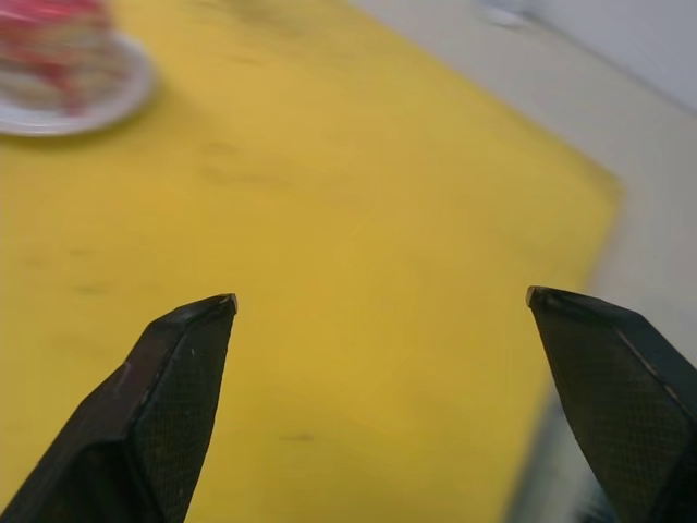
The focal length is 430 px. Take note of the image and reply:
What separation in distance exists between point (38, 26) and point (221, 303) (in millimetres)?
221

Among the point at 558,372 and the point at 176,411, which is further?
the point at 558,372

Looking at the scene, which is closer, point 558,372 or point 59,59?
point 558,372

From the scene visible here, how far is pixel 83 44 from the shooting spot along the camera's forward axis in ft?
0.76

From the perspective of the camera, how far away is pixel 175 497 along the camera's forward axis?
6.8cm

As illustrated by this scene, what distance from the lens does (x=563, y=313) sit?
0.09 m

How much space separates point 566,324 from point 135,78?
0.29 m

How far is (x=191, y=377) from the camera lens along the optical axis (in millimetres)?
75

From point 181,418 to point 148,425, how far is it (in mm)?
11

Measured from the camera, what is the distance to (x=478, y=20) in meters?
0.54

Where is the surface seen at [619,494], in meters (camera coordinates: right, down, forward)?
(0.046, 0.040, 0.071)

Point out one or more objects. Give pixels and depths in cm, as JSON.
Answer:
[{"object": "cake", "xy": [54, 49], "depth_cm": 22.5}]

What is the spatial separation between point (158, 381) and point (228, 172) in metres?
0.22

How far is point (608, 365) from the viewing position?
0.239 ft

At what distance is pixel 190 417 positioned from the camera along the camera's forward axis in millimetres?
74

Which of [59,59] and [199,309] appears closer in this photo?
[199,309]

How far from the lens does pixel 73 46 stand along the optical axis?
229mm

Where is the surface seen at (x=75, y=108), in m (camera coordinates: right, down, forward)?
(-0.160, -0.088, 0.248)
